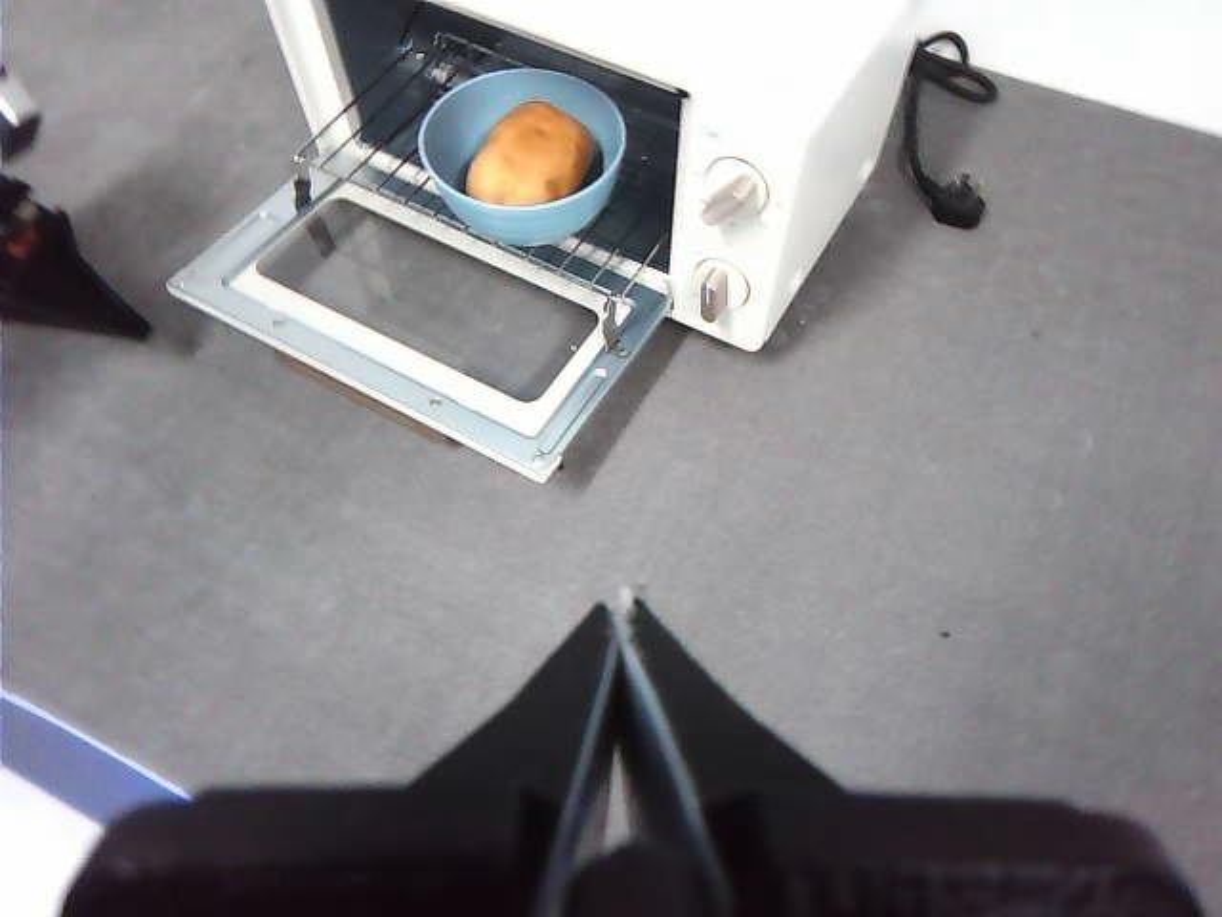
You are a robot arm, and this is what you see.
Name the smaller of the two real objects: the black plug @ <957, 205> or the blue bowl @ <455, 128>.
the black plug
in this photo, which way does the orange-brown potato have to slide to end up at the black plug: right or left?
right
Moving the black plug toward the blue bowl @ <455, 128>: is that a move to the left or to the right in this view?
left
